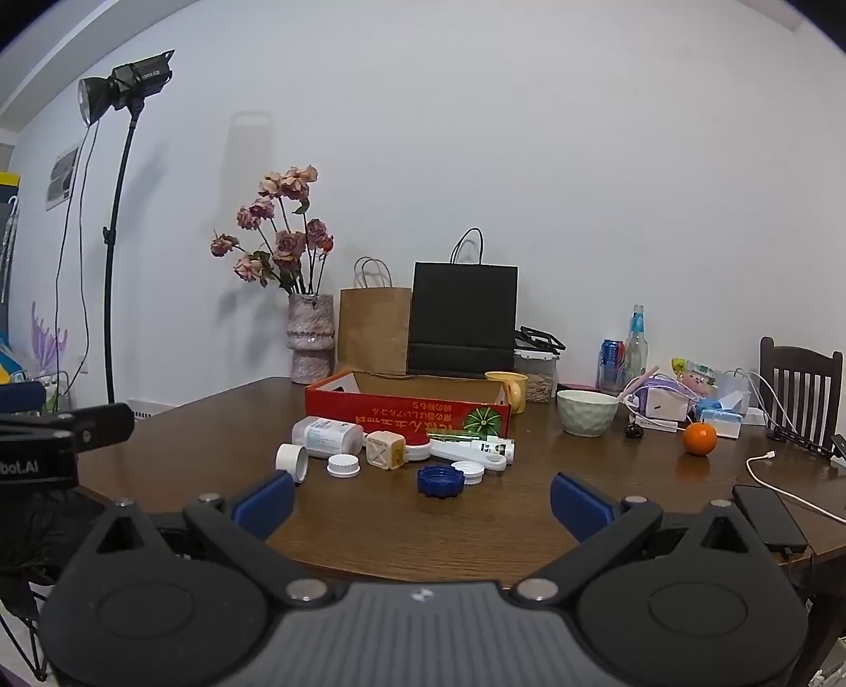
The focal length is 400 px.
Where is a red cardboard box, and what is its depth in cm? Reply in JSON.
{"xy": [415, 404], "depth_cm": 60.1}
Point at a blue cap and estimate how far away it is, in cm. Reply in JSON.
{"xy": [436, 480], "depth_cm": 43.1}
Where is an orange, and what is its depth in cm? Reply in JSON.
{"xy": [700, 437], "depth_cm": 54.6}
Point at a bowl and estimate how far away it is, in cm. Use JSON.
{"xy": [586, 414], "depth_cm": 65.1}
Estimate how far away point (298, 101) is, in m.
1.01
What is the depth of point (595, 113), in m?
0.88
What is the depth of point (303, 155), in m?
1.04
